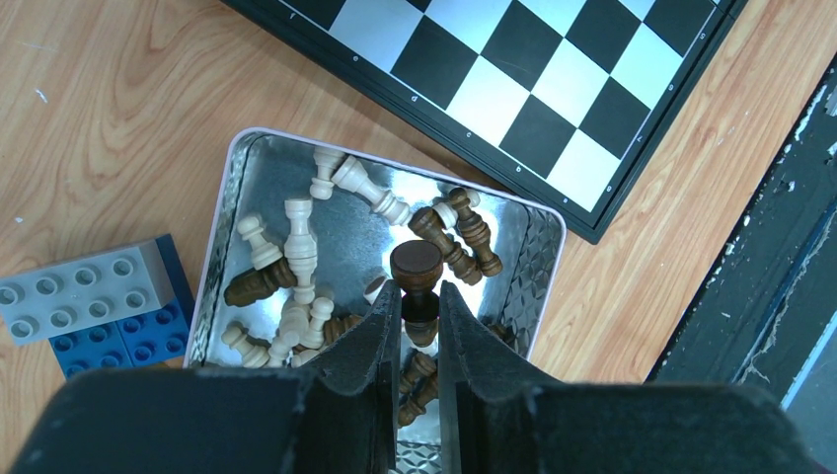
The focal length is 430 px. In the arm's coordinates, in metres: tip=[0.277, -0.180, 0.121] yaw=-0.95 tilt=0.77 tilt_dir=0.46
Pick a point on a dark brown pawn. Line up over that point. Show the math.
Dark brown pawn: at (475, 231)
Going straight down, the gripper lands at: (393, 245)
Offset right in the image ≈ 0.044 m
Offset up in the image ≈ 0.010 m
Image right, in the arm's axes = (cos(yaw), sin(yaw)) = (cos(-0.95), sin(-0.95)) = (0.582, -0.813)
Image up, in the arm's axes = (-sin(yaw), cos(yaw)) = (0.813, 0.582)
Move = offset right × image right + offset up × image up = 0.044 × (0.582, -0.813) + 0.010 × (0.813, 0.582) = (0.034, -0.030) m
Goal = tip + move = (0.277, -0.180) + (0.034, -0.030) = (0.311, -0.210) m
Length of the move = √(0.034² + (-0.030)²) = 0.045 m
Lined up to begin with (within 0.02 m)? 0.045 ≥ 0.02, so no
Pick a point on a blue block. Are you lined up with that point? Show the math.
Blue block: at (88, 348)
Going straight down, the gripper lands at: (393, 245)
Offset right in the image ≈ -0.158 m
Offset up in the image ≈ -0.048 m
Image right, in the arm's axes = (cos(yaw), sin(yaw)) = (cos(-0.95), sin(-0.95)) = (0.582, -0.813)
Image up, in the arm's axes = (-sin(yaw), cos(yaw)) = (0.813, 0.582)
Move = offset right × image right + offset up × image up = -0.158 × (0.582, -0.813) + (-0.048) × (0.813, 0.582) = (-0.131, 0.101) m
Goal = tip + move = (0.277, -0.180) + (-0.131, 0.101) = (0.146, -0.079) m
Length of the move = √((-0.131)² + 0.101²) = 0.165 m
Lined up (within 0.02 m)? 0.165 ≥ 0.02, so no
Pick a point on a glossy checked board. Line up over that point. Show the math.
Glossy checked board: at (545, 84)
Going straight down, the gripper lands at: (393, 245)
Offset right in the image ≈ 0.083 m
Offset up in the image ≈ 0.093 m
Image right, in the arm's axes = (cos(yaw), sin(yaw)) = (cos(-0.95), sin(-0.95)) = (0.582, -0.813)
Image up, in the arm's axes = (-sin(yaw), cos(yaw)) = (0.813, 0.582)
Move = offset right × image right + offset up × image up = 0.083 × (0.582, -0.813) + 0.093 × (0.813, 0.582) = (0.124, -0.013) m
Goal = tip + move = (0.277, -0.180) + (0.124, -0.013) = (0.401, -0.193) m
Length of the move = √(0.124² + (-0.013)²) = 0.125 m
Lined up to begin with (within 0.02 m)? 0.125 ≥ 0.02, so no
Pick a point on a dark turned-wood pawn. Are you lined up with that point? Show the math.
Dark turned-wood pawn: at (257, 283)
Going straight down, the gripper lands at: (393, 245)
Offset right in the image ≈ -0.075 m
Offset up in the image ≈ -0.018 m
Image right, in the arm's axes = (cos(yaw), sin(yaw)) = (cos(-0.95), sin(-0.95)) = (0.582, -0.813)
Image up, in the arm's axes = (-sin(yaw), cos(yaw)) = (0.813, 0.582)
Move = offset right × image right + offset up × image up = -0.075 × (0.582, -0.813) + (-0.018) × (0.813, 0.582) = (-0.058, 0.050) m
Goal = tip + move = (0.277, -0.180) + (-0.058, 0.050) = (0.219, -0.130) m
Length of the move = √((-0.058)² + 0.050²) = 0.077 m
Lined up (within 0.02 m)? 0.077 ≥ 0.02, so no
